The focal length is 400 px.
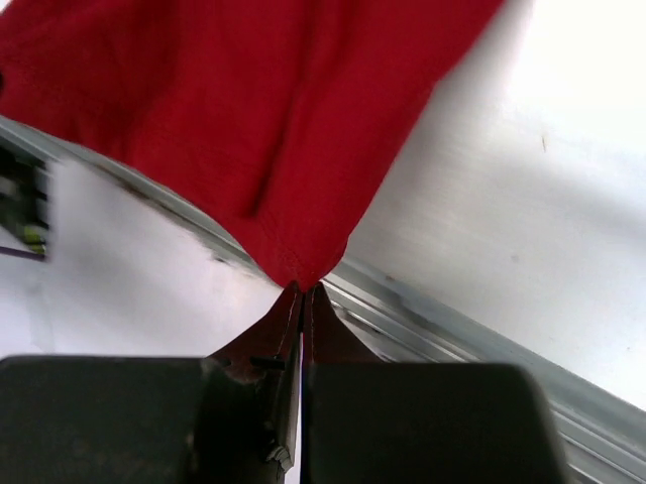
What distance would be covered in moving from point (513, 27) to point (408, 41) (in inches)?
1.63

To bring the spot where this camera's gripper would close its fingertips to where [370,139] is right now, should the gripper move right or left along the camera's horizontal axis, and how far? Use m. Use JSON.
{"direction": "right", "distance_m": 0.026}

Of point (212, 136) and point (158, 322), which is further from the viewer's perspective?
point (158, 322)

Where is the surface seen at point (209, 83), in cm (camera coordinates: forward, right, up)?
(19.7, -5.7, 8.3)

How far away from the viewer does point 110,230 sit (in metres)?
0.306

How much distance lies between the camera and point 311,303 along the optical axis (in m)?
0.119

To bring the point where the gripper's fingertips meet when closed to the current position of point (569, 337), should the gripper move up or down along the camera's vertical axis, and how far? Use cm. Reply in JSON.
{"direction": "down", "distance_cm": 2.6}

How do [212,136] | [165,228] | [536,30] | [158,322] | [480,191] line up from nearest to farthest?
[536,30], [480,191], [212,136], [165,228], [158,322]

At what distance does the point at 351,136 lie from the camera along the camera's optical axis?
0.532 ft

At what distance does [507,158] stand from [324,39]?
93 mm

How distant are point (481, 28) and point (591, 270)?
112 millimetres

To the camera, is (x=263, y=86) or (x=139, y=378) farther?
(x=263, y=86)

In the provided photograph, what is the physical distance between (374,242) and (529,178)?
8.0 cm

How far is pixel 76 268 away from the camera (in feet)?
1.140

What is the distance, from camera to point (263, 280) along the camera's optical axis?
9.95 inches

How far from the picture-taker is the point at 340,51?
162 mm

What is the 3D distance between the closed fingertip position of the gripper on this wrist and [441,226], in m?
0.082

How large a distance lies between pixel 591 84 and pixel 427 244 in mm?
93

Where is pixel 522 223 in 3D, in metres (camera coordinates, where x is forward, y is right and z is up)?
(0.177, 0.089, 0.011)

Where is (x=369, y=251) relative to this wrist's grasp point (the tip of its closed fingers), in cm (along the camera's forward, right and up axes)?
(6.6, 3.2, 1.5)

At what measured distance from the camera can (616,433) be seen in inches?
7.54

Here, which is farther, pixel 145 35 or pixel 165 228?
pixel 165 228

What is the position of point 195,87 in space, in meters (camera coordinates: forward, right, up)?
(0.200, -0.065, 0.082)

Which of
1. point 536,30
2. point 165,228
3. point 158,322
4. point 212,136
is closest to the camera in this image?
point 536,30

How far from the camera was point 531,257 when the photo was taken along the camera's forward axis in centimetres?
18.0

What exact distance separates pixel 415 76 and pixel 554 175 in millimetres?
72

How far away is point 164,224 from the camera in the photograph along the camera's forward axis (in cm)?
27.6
